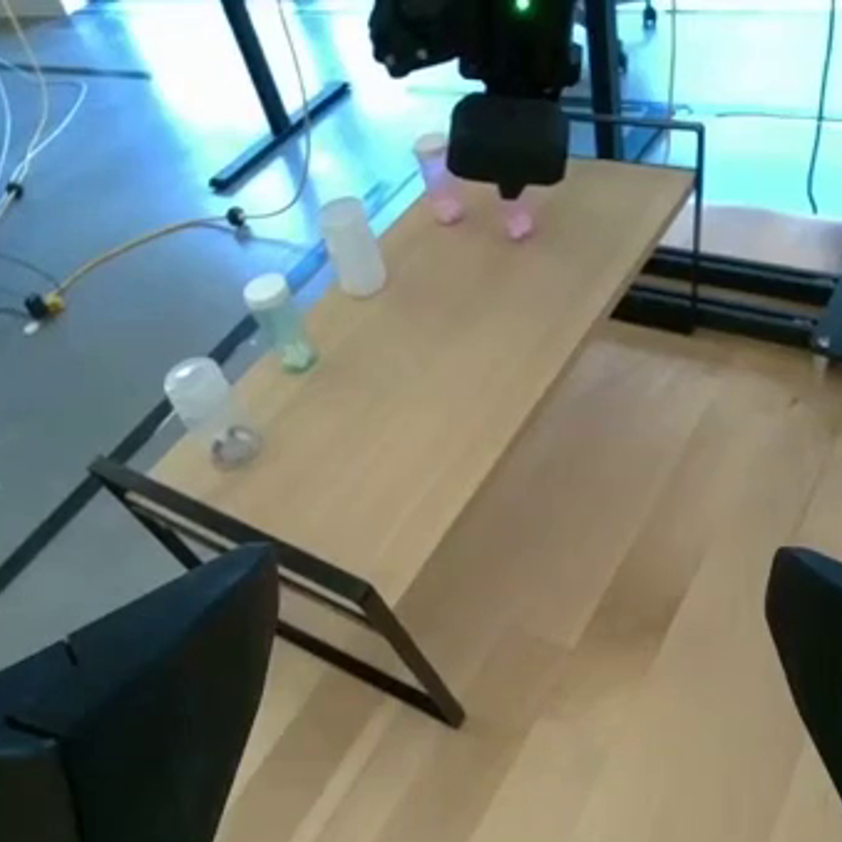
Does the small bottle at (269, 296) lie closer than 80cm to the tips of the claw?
yep
